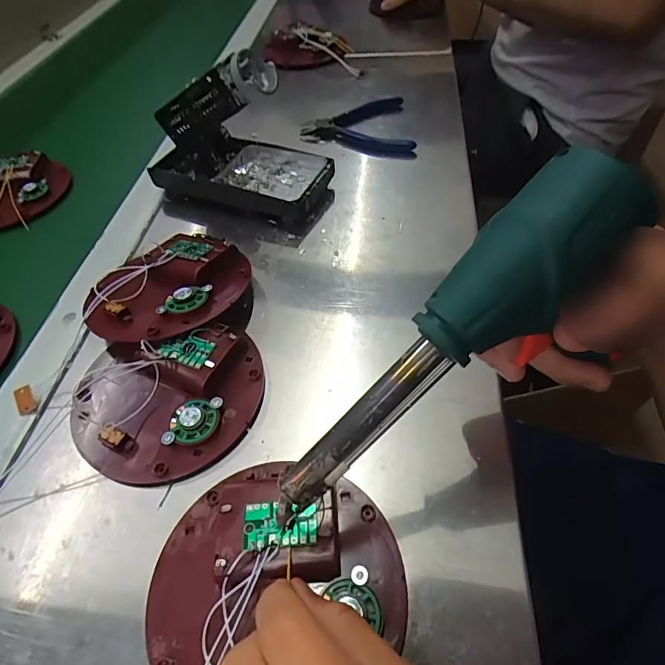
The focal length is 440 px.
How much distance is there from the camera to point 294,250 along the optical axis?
369 mm

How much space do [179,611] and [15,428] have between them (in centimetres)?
16.7

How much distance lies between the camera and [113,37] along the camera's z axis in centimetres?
110.6

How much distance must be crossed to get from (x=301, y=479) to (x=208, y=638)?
95 mm

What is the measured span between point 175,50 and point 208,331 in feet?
3.71

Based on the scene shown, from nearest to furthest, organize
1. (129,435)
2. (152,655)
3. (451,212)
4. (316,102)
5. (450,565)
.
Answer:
(152,655)
(129,435)
(451,212)
(450,565)
(316,102)

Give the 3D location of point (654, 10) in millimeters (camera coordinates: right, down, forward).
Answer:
(388, -387, 524)

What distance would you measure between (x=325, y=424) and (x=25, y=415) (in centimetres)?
19.9

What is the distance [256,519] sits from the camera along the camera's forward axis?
213mm

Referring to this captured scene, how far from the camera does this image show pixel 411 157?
462 mm

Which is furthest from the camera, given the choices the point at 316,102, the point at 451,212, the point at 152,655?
the point at 316,102

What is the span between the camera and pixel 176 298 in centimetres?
29.7

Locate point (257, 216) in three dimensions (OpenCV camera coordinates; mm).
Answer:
(-70, -108, 404)

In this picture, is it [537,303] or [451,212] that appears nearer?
[537,303]

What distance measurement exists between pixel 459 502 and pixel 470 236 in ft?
0.73

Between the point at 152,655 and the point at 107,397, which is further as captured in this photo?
the point at 107,397

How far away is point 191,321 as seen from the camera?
292 millimetres

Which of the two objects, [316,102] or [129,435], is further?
[316,102]

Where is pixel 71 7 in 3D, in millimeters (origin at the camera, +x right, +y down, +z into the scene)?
(-752, -936, 1255)

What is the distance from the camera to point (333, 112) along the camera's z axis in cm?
62.0

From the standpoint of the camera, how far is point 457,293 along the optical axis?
6.16 inches

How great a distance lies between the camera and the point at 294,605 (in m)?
0.15

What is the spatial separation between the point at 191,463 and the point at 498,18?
819 millimetres
